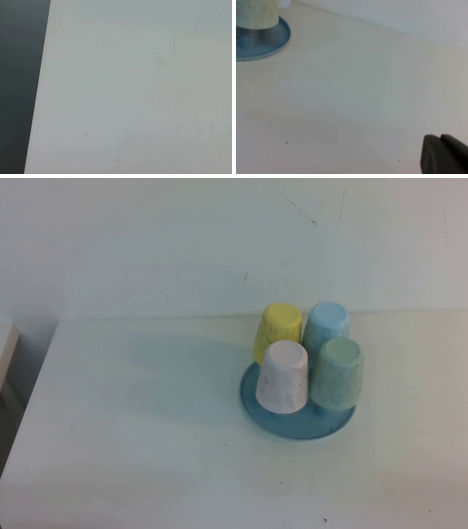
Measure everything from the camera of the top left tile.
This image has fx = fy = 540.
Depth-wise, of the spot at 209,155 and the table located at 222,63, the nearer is the spot at 209,155.
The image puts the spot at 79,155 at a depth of 33 cm.
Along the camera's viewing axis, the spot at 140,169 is 33 cm out.
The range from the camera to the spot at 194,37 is 42 cm.
